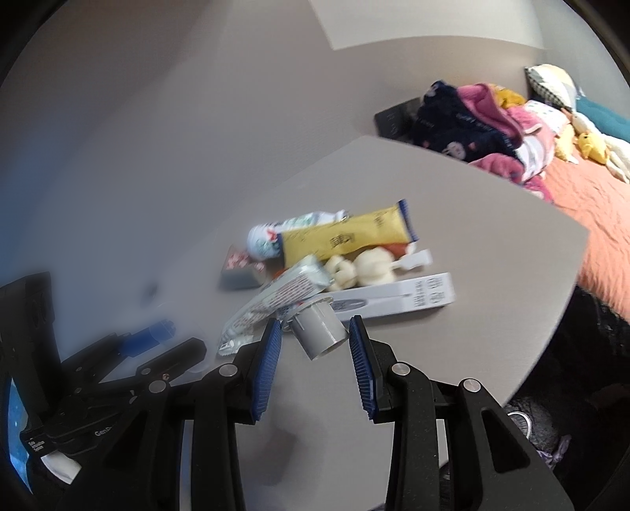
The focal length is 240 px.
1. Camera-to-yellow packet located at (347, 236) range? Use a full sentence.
The yellow packet located at (347, 236) is at a depth of 242 millimeters.
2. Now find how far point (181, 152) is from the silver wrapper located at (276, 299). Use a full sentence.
The distance separating the silver wrapper located at (276, 299) and point (181, 152) is roughly 327 millimeters.
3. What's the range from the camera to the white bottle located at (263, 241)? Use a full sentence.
The white bottle located at (263, 241) lies at roughly 303 millimeters from the camera.
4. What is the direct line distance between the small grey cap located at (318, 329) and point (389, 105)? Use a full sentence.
A string stretched from the small grey cap located at (318, 329) to point (389, 105) would measure 587 millimeters.
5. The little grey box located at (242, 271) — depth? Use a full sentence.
The camera is separated from the little grey box located at (242, 271) by 291 millimeters.
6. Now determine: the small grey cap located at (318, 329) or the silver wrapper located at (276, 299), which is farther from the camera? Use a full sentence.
For the small grey cap located at (318, 329) versus the silver wrapper located at (276, 299), the deeper object is the silver wrapper.
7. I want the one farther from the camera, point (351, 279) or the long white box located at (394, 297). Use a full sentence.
Comparing the long white box located at (394, 297) and point (351, 279), the more distant object is point (351, 279).
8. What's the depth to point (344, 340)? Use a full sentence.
The camera is separated from point (344, 340) by 108 millimeters.
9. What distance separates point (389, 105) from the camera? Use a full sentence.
From the lens, point (389, 105) is about 477 millimeters away.
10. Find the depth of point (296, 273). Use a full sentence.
Point (296, 273) is at a depth of 228 millimeters.
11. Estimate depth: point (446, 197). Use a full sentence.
The z-distance from the camera to point (446, 197) is 283 millimeters.
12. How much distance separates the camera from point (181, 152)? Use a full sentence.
The depth of point (181, 152) is 342 millimeters.
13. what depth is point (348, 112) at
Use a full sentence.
Point (348, 112) has a depth from the camera of 448 millimeters.
